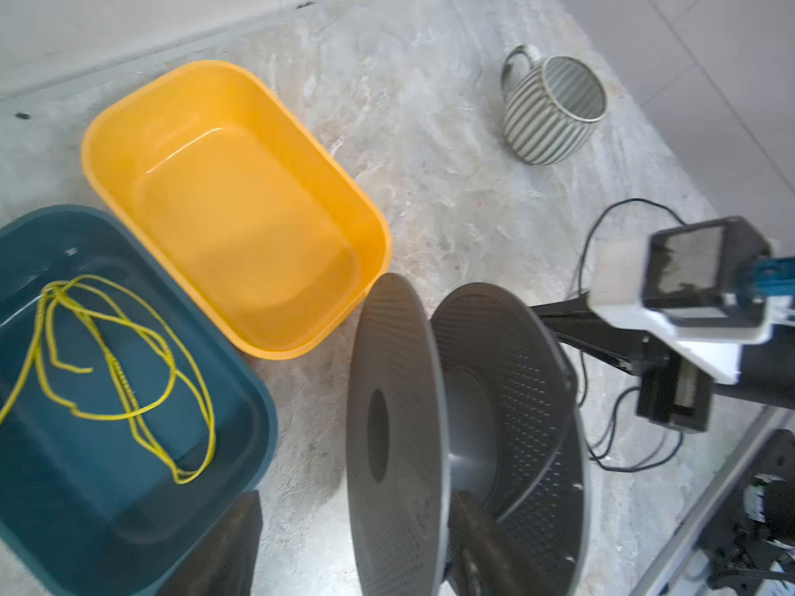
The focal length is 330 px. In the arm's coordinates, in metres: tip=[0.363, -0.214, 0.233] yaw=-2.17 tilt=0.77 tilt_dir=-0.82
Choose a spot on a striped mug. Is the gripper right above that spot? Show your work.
Striped mug: pixel (555, 104)
Where the gripper would land: (301, 448)
Gap right in the picture ~ 0.249 m
Gap up in the picture ~ 0.323 m
Picture right, in the arm's axes = (cos(yaw), sin(yaw)) = (cos(-2.17), sin(-2.17)) = (-0.564, -0.826)
Picture up, in the arm's axes = (-sin(yaw), cos(yaw)) = (0.826, -0.564)
Move = gap right * picture right + gap up * picture up = 0.249 * (-0.564, -0.826) + 0.323 * (0.826, -0.564) = (0.126, -0.388) m
New position = tip + move = (0.363, -0.214) + (0.126, -0.388) = (0.489, -0.602) m
Length of the move = sqrt(0.126**2 + (-0.388)**2) = 0.408 m
Lined up (within 0.02 m)? 0.408 >= 0.02, so no
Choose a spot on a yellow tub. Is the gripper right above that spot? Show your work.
Yellow tub: pixel (207, 168)
Where the gripper would land: (301, 448)
Gap right in the picture ~ -0.104 m
Gap up in the picture ~ 0.250 m
Picture right, in the arm's axes = (cos(yaw), sin(yaw)) = (cos(-2.17), sin(-2.17)) = (-0.564, -0.826)
Picture up, in the arm's axes = (-sin(yaw), cos(yaw)) = (0.826, -0.564)
Move = gap right * picture right + gap up * picture up = -0.104 * (-0.564, -0.826) + 0.250 * (0.826, -0.564) = (0.265, -0.055) m
New position = tip + move = (0.363, -0.214) + (0.265, -0.055) = (0.628, -0.269) m
Length of the move = sqrt(0.265**2 + (-0.055)**2) = 0.271 m
Lined up (within 0.02 m)? 0.271 >= 0.02, so no
